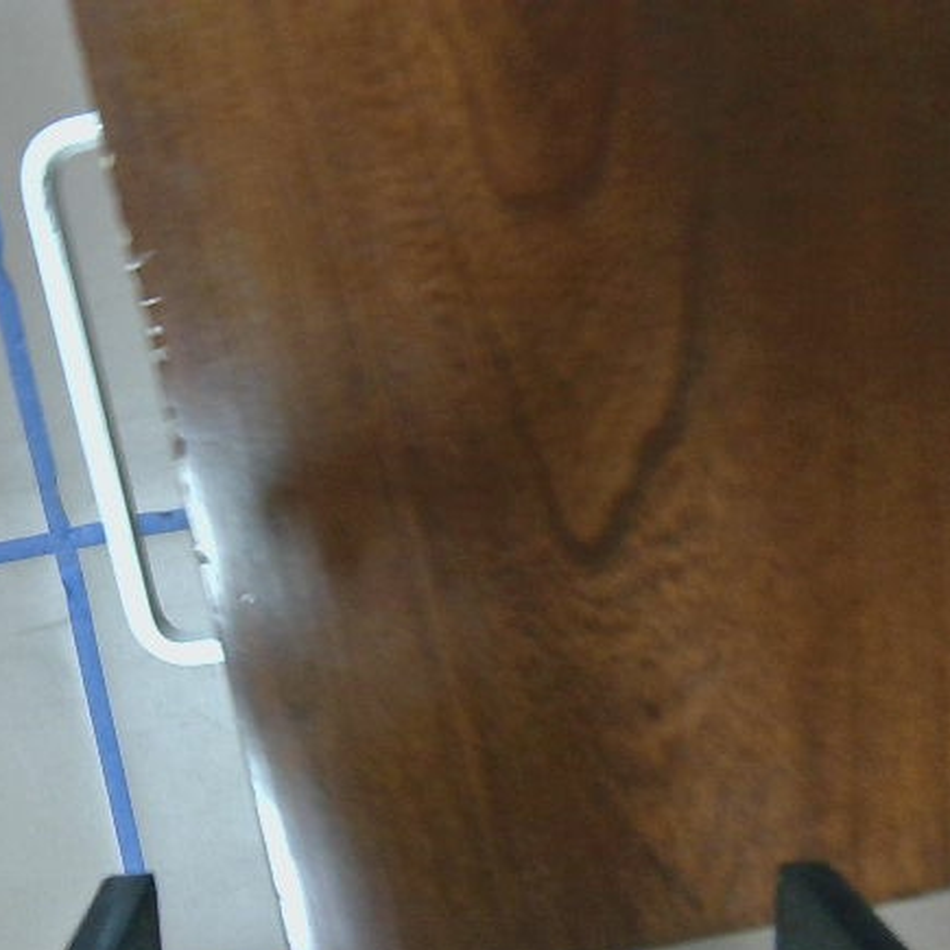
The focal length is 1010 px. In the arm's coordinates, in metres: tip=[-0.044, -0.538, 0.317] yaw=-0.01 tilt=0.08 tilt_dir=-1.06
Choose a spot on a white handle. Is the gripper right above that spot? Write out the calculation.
White handle: at (53, 153)
Going straight down, the gripper lands at: (411, 672)
Offset right in the image ≈ -0.107 m
Offset up in the image ≈ 0.147 m
Image right, in the arm's axes = (cos(yaw), sin(yaw)) = (cos(-0.01), sin(-0.01)) = (1.000, -0.010)
Image up, in the arm's axes = (-sin(yaw), cos(yaw)) = (0.010, 1.000)
Move = offset right * image right + offset up * image up = -0.107 * (1.000, -0.010) + 0.147 * (0.010, 1.000) = (-0.106, 0.148) m
Goal = tip + move = (-0.044, -0.538) + (-0.106, 0.148) = (-0.150, -0.390) m
Distance to move = sqrt((-0.106)^2 + 0.148^2) = 0.182 m
Lined up (within 0.02 m)? 0.182 >= 0.02, so no
